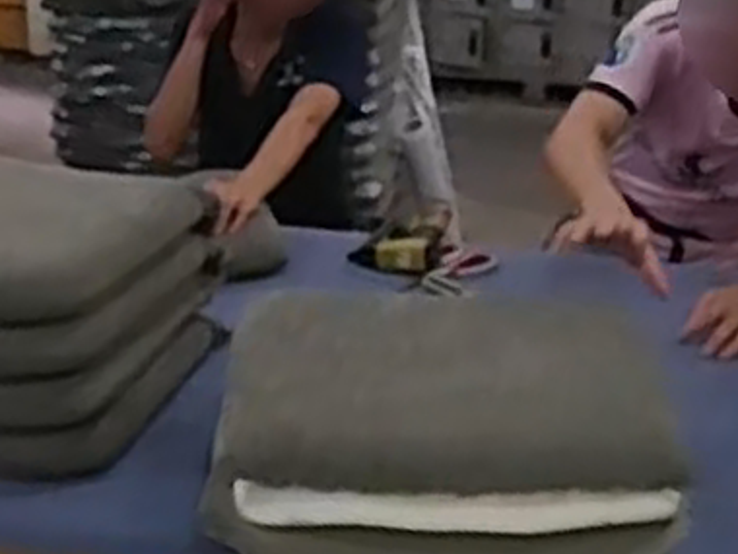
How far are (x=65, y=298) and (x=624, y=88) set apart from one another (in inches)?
34.21

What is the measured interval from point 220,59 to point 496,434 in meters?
1.47

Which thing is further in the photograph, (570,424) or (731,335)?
(731,335)

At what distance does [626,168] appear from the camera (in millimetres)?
2276

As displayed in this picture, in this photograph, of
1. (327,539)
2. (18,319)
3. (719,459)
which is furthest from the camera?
(719,459)

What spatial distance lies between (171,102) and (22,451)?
45.96 inches

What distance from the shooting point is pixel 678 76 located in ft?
7.03

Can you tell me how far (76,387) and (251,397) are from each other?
1.056 feet

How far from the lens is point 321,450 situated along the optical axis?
1.33 meters

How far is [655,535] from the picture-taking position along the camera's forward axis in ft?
4.25

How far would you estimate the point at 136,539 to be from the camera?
1.57m

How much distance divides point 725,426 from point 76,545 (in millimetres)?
863

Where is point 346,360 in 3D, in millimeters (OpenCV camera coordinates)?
(-23, 84, 1439)

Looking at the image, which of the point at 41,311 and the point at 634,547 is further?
the point at 41,311

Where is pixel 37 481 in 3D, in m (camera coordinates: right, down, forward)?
(-0.376, 0.231, 1.622)

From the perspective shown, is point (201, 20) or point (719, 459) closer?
point (719, 459)

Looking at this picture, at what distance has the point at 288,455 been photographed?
1.32m

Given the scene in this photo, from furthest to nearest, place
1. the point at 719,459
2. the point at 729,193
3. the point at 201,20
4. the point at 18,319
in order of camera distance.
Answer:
the point at 201,20 > the point at 729,193 > the point at 719,459 > the point at 18,319

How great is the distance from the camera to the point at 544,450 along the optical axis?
133.7cm

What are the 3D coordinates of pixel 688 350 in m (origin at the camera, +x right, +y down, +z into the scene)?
(0.432, 0.100, 1.943)

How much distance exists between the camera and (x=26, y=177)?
175.1 cm

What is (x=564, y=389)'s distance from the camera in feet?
4.59

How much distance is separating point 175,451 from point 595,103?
2.640 ft
